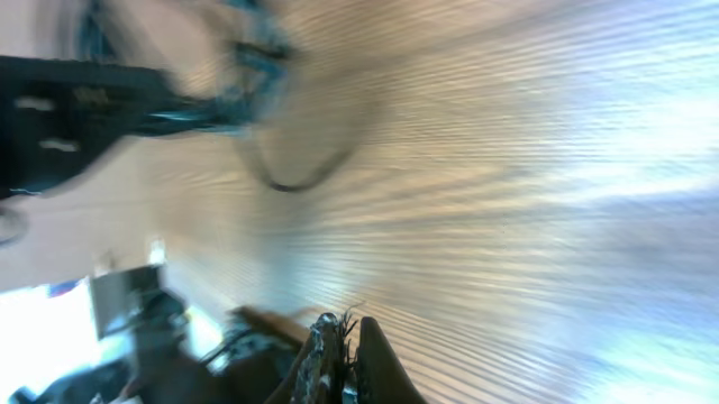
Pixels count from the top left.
Q1. I want to know how far the spot at (27, 177) is from the spot at (328, 143). Measure in centimetres.
A1. Roughly 22.5 cm in a straight line.

Q2. From the camera, how far is the spot at (469, 356)? Measure in centimetres.
A2. About 26.9 cm.

Q3. What's the range from the camera to the spot at (328, 143)? Measure in centimetres.
A3. Somewhere near 35.1 cm.

Q4. Give the range difference of the spot at (347, 38) relative to the spot at (615, 189). Measure in centimetres.
A4. 12.4 cm farther.

Q5. How much distance separates the camera from the spot at (600, 241)? Measure in centimetres.
A5. The spot at (600, 241) sits about 19.8 cm away.

